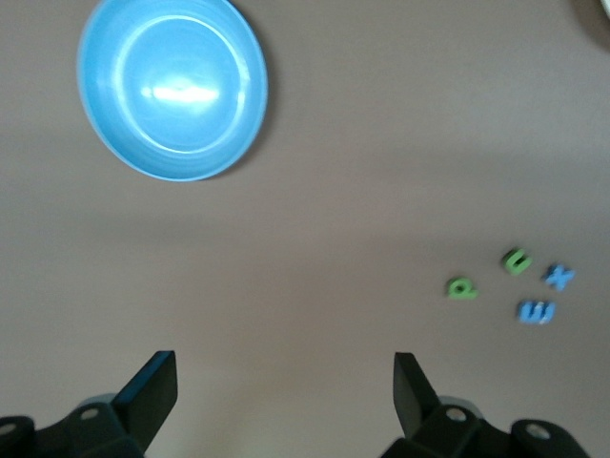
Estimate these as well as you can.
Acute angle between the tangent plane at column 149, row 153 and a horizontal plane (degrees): 23
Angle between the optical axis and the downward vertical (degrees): 16
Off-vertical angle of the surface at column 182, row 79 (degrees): 90
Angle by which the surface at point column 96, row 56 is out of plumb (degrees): 62
